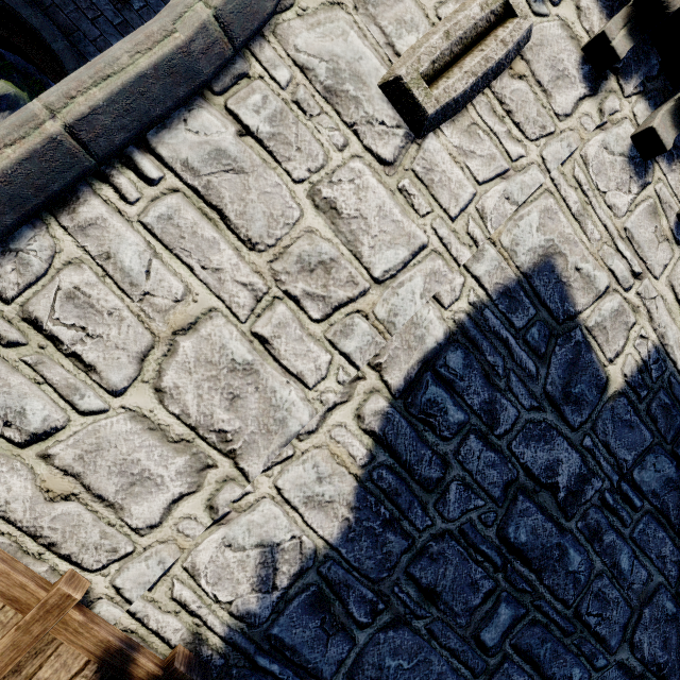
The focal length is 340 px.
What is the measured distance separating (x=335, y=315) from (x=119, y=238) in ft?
5.20

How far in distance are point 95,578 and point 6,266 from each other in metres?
2.14

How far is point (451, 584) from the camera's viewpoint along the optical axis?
309 centimetres

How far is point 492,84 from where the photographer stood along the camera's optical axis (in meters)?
3.01

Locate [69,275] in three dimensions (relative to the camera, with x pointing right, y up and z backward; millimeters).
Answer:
(-1774, 422, -2230)

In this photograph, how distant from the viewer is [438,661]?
3084 mm

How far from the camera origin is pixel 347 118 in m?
2.68

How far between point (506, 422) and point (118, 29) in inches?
263

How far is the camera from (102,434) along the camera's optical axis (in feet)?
7.57

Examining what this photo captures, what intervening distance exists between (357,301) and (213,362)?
47.3 inches

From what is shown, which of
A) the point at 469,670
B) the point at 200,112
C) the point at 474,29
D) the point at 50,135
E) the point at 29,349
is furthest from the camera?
the point at 469,670

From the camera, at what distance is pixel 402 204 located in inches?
111

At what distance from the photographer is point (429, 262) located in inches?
114

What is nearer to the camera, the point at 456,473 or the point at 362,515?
the point at 362,515

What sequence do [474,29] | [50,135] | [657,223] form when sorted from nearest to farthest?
1. [50,135]
2. [474,29]
3. [657,223]

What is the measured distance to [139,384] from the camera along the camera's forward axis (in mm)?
2355

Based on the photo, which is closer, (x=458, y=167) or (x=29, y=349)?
(x=29, y=349)

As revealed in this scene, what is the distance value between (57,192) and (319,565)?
3.27 m

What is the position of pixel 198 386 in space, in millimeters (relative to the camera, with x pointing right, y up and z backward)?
(-1024, -334, -2455)

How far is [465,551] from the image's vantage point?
312 centimetres

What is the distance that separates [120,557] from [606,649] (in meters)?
4.87

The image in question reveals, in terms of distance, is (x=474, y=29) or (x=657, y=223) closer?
(x=474, y=29)

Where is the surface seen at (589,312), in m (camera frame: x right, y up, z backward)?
(2.50, 0.27, -3.42)
